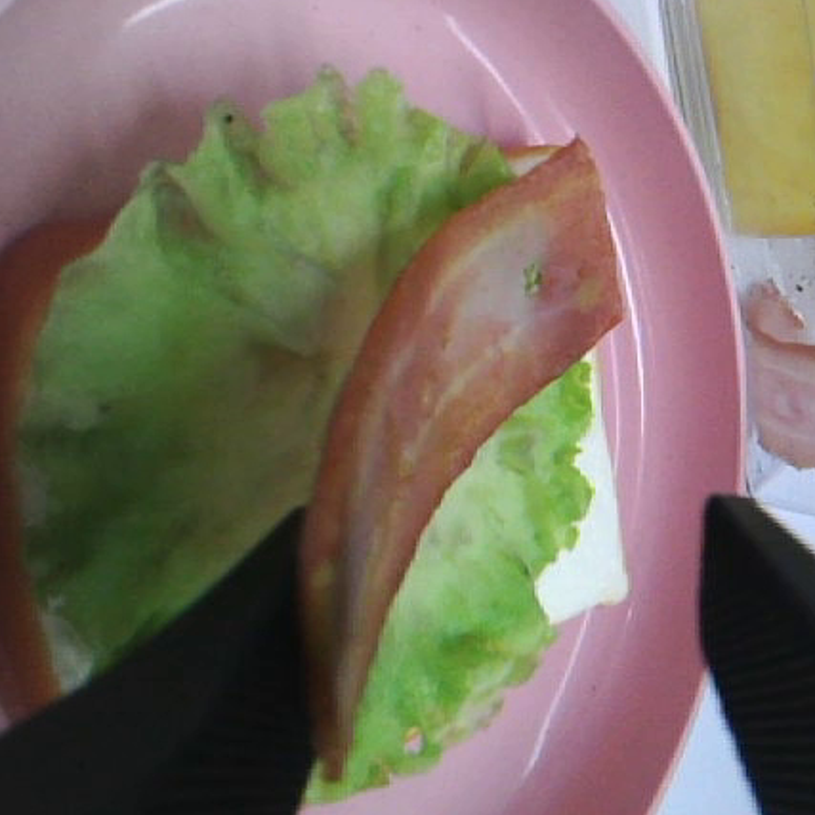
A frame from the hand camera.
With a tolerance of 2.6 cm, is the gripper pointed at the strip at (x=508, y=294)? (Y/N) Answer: Y
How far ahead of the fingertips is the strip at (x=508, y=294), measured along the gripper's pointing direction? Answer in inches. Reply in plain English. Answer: The strip at (x=508, y=294) lies ahead of the gripper tips, along the gripper axis, by 2.5 in.
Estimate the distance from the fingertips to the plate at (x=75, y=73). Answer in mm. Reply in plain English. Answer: Right now, the plate at (x=75, y=73) is 94 mm from the gripper tips.
